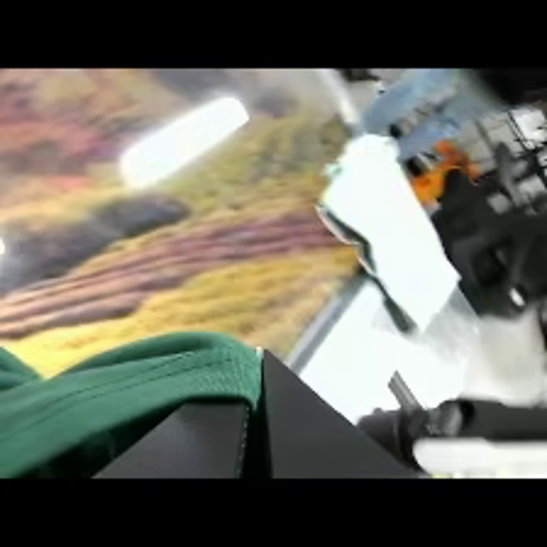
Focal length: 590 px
Measured from the camera, pixel (177, 142) is 74.8 cm away.
Measured from the camera, pixel (142, 203) is 68.0 cm away.
Measured from the camera, pixel (98, 199) is 63.8 cm away.
Measured from the camera, pixel (106, 335) is 59.7 cm away.
Measured from the camera, pixel (472, 448) is 68.2 cm away.
Measured from the camera, pixel (362, 321) is 92.8 cm away.
From where the picture was taken, pixel (521, 284) is about 207.0 cm away.
